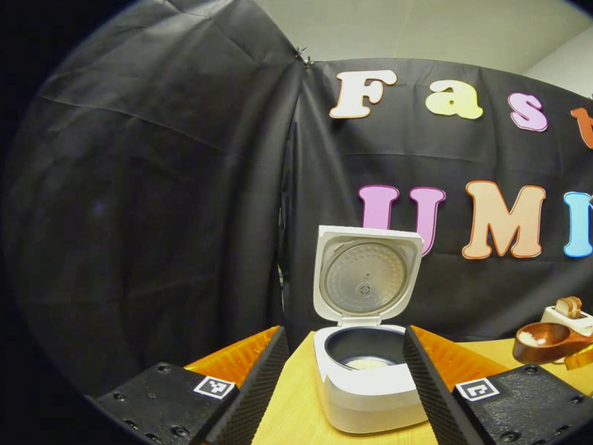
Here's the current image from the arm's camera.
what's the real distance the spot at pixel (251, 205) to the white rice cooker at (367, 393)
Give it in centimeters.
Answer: about 67.0 centimeters
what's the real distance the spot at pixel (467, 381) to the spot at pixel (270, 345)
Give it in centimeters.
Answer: about 10.6 centimeters
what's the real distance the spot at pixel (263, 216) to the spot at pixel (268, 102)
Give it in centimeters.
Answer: about 48.1 centimeters
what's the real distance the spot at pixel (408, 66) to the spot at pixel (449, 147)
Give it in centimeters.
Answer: about 49.7 centimeters
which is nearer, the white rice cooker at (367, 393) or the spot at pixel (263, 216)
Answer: the white rice cooker at (367, 393)
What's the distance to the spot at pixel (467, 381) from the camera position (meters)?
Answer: about 0.058 meters
